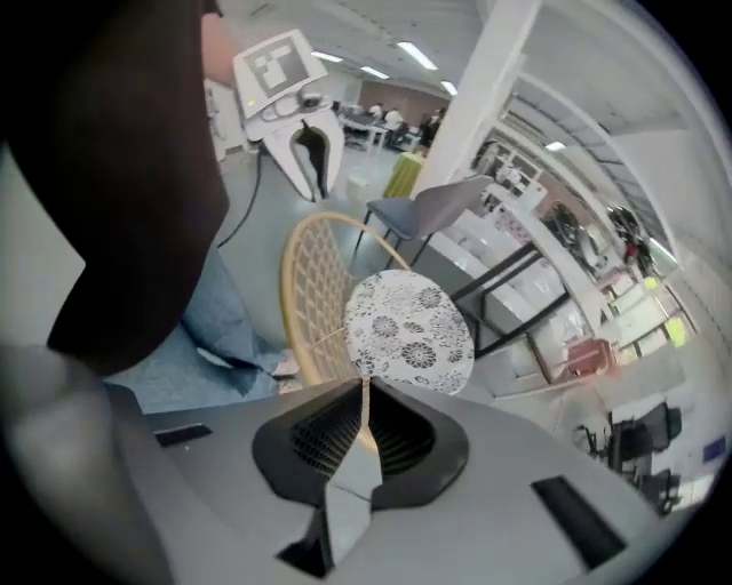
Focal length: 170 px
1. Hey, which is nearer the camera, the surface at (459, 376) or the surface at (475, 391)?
surface at (459, 376)
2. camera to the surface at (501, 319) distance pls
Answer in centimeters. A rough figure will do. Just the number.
129
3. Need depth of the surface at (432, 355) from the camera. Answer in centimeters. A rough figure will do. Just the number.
45
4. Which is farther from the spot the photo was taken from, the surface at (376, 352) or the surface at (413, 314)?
surface at (413, 314)
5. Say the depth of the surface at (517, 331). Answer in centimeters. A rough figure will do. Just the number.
74
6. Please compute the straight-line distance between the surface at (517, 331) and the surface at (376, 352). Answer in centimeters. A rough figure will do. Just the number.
84
